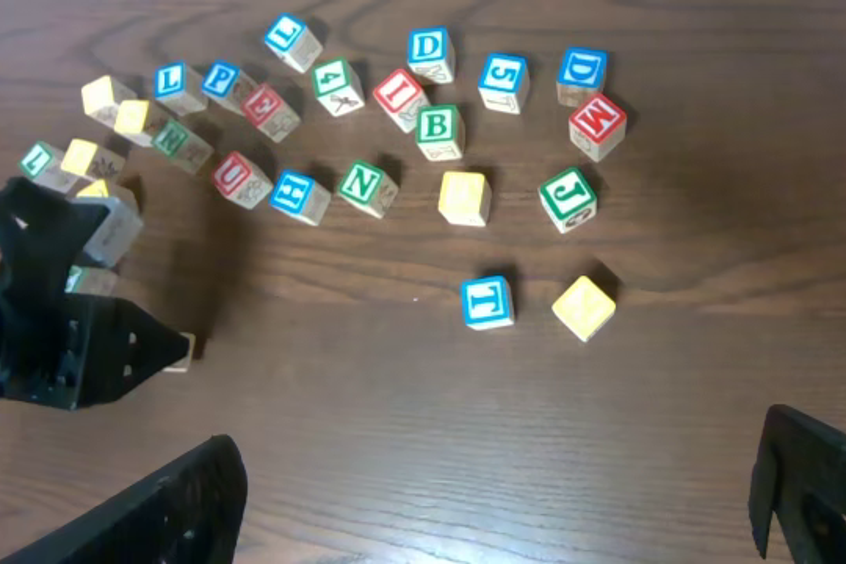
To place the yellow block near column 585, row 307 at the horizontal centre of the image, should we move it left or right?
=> left
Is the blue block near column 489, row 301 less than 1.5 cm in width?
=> nope
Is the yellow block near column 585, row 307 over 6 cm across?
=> nope
